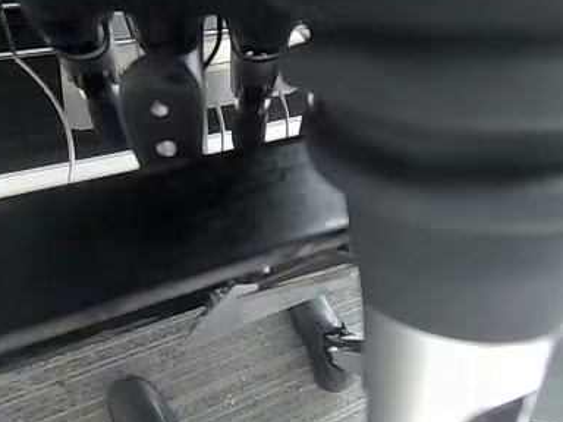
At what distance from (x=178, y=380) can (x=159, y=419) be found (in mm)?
58

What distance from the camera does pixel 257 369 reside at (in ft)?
2.21

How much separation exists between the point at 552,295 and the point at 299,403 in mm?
690

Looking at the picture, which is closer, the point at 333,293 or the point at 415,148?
the point at 415,148

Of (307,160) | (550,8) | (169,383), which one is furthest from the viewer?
(169,383)

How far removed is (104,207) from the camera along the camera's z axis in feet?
0.28

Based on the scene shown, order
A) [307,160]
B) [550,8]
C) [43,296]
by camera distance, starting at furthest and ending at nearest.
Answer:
[307,160], [43,296], [550,8]

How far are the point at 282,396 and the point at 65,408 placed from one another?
0.31 meters

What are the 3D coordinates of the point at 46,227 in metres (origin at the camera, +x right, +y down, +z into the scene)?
(-0.044, 0.003, 0.082)

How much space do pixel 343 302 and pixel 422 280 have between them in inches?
27.93

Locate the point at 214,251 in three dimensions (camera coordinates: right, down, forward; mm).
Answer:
(-14, 8, 90)

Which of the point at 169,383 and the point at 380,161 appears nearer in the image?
the point at 380,161

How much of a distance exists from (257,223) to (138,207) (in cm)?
2.4

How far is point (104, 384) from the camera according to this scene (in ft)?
1.95

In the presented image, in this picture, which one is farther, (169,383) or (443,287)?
(169,383)

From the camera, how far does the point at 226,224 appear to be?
9.3cm

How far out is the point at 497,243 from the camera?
56mm

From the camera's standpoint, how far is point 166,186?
9.1 cm

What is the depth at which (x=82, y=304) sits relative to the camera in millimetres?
80

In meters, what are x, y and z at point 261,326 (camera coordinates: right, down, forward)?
(-0.032, 0.179, 0.694)

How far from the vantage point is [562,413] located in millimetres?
363

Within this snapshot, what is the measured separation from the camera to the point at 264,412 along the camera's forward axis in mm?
662

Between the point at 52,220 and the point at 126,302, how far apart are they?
0.02 metres
